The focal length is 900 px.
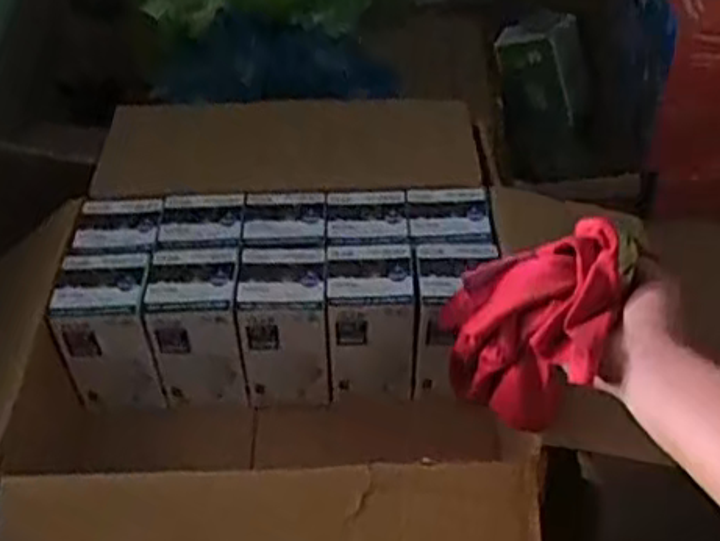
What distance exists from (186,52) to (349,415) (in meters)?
0.66

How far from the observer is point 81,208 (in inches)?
38.45

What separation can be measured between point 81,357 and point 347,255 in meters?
0.28

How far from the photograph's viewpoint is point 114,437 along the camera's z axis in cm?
93.4

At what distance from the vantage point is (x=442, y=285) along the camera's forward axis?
859mm

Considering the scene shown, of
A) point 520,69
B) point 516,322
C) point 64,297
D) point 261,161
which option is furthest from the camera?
point 520,69

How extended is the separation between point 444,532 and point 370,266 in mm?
281

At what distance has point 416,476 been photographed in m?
0.69

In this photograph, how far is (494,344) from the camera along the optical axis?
68.3 cm

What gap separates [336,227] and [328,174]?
11.89 inches

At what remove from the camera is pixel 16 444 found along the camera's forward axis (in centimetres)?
90.0

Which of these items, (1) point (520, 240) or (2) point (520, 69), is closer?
(1) point (520, 240)

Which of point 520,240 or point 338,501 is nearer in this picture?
point 338,501

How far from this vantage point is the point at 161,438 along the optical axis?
94.4 centimetres

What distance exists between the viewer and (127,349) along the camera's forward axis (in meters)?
0.89

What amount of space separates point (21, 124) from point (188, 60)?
0.26 meters

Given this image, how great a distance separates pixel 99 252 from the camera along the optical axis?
925 mm

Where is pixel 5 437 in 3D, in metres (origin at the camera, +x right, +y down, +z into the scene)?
(-0.347, 0.163, 0.897)

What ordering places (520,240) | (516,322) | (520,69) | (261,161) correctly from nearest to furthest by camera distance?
(516,322), (520,240), (261,161), (520,69)

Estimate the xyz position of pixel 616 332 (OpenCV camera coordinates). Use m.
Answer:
(0.182, 0.044, 0.634)

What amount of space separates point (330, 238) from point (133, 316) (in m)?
0.21

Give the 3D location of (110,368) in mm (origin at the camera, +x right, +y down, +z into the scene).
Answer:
(-247, 97, 901)

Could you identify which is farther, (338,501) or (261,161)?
(261,161)
